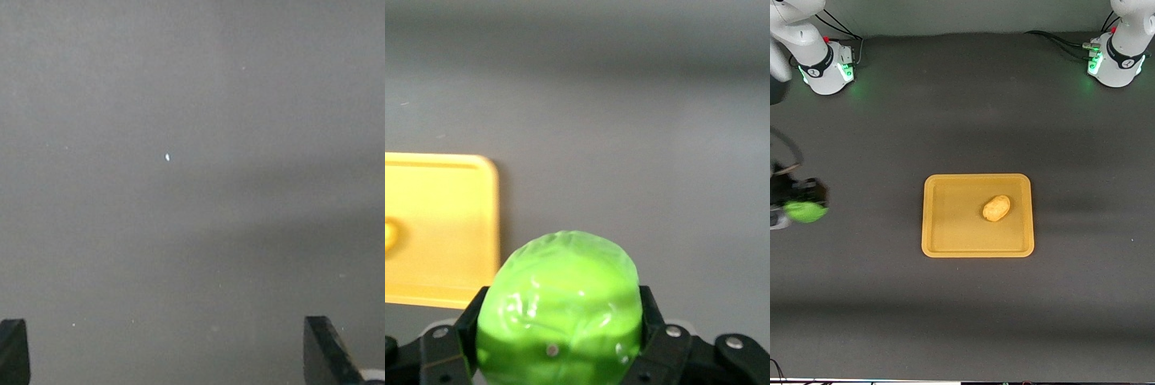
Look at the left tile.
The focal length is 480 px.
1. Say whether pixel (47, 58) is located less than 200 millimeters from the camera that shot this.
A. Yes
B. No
B. No
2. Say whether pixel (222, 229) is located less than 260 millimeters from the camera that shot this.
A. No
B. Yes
A. No
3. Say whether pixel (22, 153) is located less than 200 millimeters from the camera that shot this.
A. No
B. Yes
A. No
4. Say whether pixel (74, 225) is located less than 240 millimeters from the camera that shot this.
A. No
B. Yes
A. No
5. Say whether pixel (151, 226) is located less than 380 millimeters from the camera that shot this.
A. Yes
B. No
B. No
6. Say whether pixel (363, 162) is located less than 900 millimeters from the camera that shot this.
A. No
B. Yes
B. Yes
